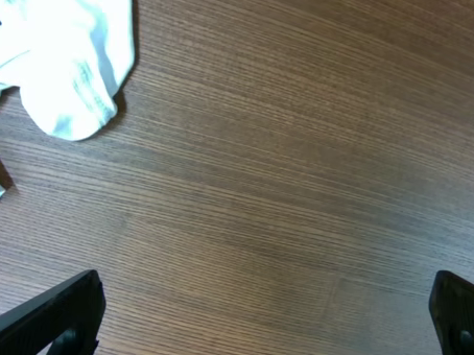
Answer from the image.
Question: To aim at the white cloth at 56,52, must I shift up or down in what my camera sees?
A. up
B. down
Answer: A

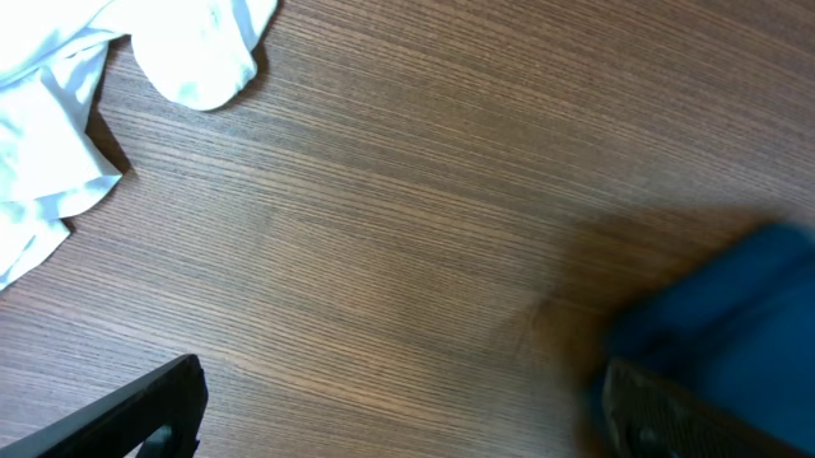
Question: To aim at the white cloth at 196,36, must I shift up or down in what my camera sees?
A. up
B. down
Answer: A

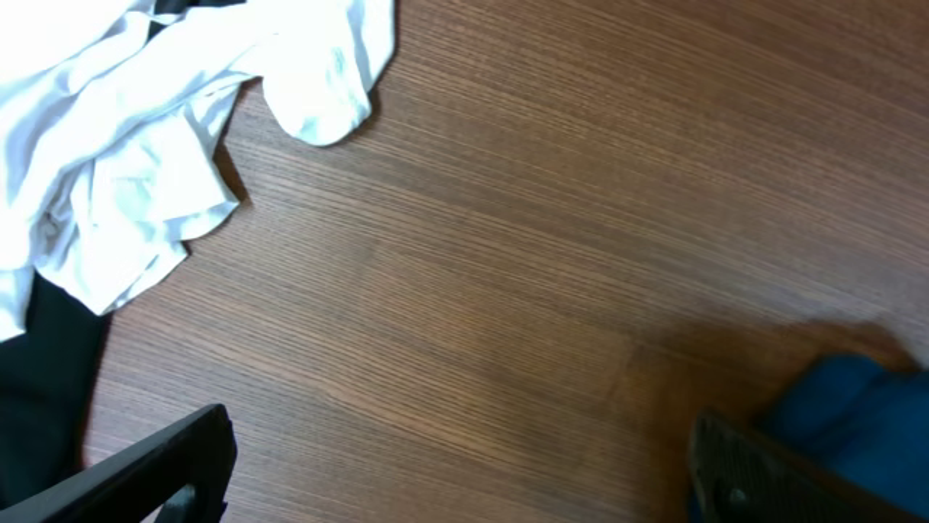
Question: To aim at the white cloth at 118,100, must I shift up or down in what my camera sees?
A. up
B. down
Answer: A

